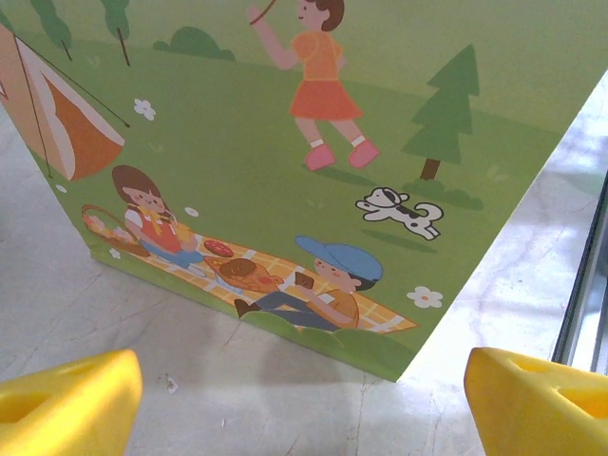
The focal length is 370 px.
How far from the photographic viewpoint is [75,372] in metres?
0.077

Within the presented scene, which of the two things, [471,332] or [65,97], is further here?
[471,332]

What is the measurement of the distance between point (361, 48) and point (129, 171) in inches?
4.53

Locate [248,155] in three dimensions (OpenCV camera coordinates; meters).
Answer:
(-0.017, -0.025, 0.128)

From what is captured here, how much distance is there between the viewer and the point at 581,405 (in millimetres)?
70

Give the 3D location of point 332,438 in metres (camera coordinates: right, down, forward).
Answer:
(0.017, 0.105, 0.187)

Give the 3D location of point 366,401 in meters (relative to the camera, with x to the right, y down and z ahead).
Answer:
(0.036, 0.092, 0.199)

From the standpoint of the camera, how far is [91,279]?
0.242 metres

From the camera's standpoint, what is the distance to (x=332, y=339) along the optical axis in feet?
0.651

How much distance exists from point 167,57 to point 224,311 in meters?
0.154

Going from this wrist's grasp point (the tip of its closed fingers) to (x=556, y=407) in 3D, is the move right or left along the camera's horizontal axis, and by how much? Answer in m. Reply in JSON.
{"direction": "right", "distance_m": 0.043}

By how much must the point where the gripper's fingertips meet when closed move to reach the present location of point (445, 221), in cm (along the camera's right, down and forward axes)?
(4.5, -3.7, 2.3)

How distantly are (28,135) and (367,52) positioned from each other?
164 mm

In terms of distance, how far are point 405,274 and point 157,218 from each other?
0.384 feet

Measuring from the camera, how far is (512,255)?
268 mm

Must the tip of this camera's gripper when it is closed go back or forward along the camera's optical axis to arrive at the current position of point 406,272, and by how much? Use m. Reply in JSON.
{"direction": "forward", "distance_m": 0.046}

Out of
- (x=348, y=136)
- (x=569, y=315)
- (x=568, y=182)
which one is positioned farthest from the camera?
(x=568, y=182)

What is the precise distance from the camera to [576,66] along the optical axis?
76mm

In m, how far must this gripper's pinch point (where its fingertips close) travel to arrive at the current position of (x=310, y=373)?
0.124

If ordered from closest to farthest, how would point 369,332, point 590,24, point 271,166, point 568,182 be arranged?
point 590,24 → point 271,166 → point 369,332 → point 568,182

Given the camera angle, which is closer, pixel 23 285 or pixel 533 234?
pixel 23 285

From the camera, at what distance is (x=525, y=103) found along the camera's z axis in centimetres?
8.4

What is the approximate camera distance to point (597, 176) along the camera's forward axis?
33.0 centimetres

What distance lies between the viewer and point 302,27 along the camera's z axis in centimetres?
9.1

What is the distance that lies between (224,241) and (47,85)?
0.092 metres

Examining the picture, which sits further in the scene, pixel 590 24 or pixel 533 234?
pixel 533 234

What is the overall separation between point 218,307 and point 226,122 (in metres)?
0.135
